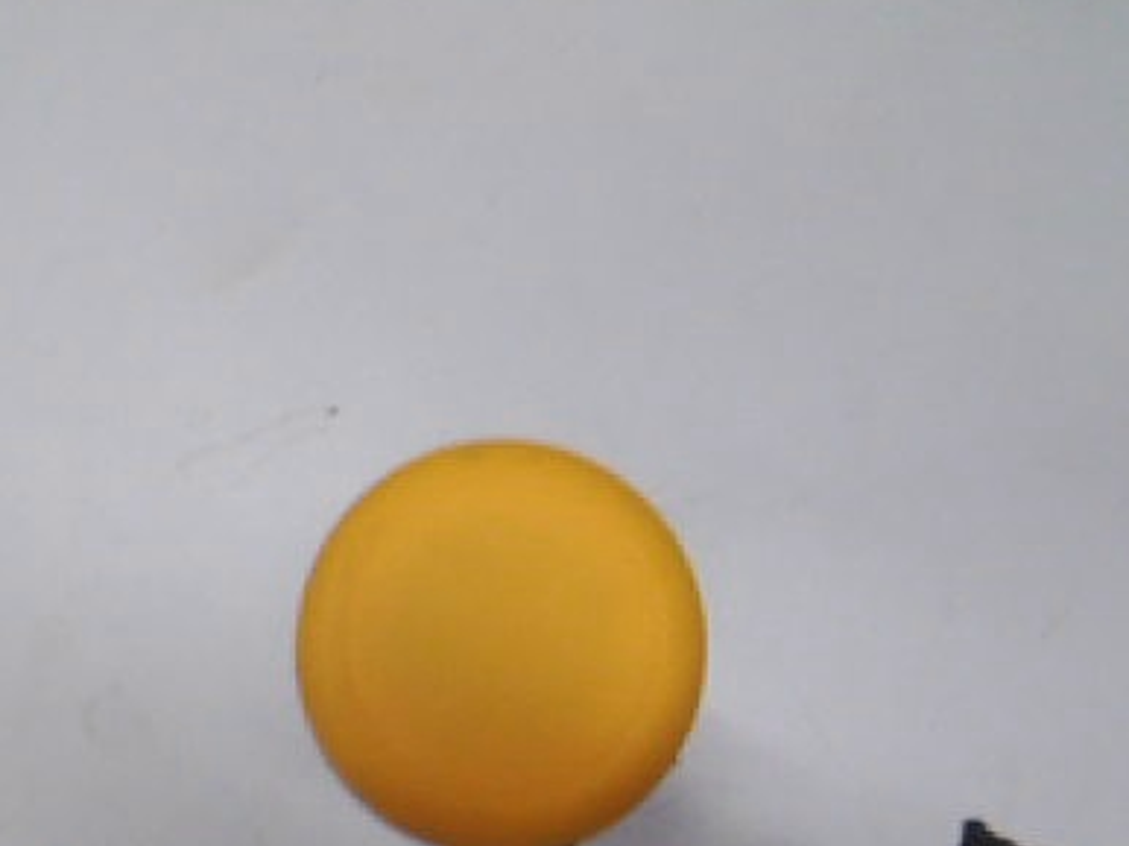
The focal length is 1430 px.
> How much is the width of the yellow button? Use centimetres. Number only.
3.9
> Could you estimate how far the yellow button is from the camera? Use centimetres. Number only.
13.2
